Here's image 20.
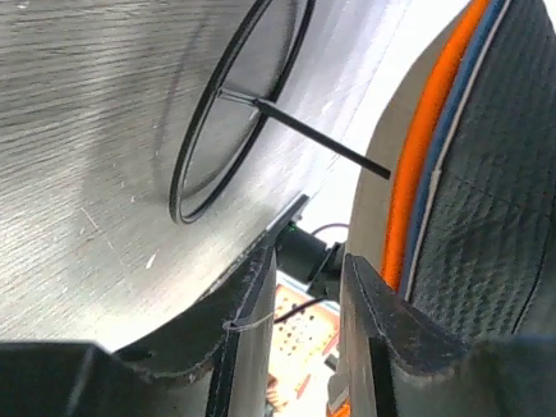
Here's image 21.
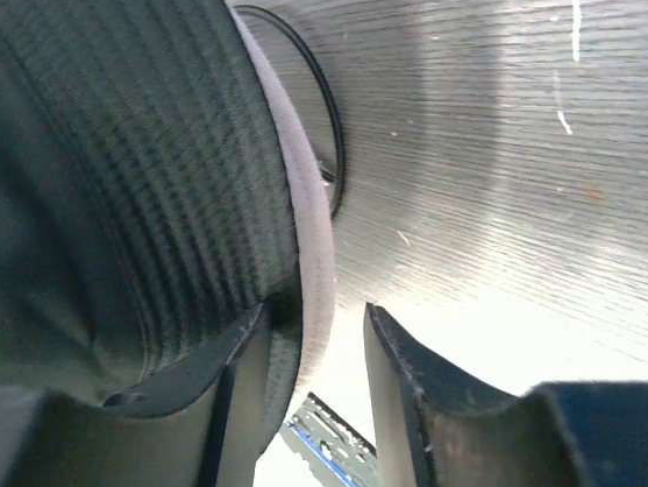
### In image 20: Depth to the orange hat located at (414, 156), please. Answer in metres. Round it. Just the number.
0.18

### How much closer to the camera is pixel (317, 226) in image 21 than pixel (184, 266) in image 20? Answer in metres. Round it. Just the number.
0.19

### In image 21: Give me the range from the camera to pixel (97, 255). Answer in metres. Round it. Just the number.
0.14

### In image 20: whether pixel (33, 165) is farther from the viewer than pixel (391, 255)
no

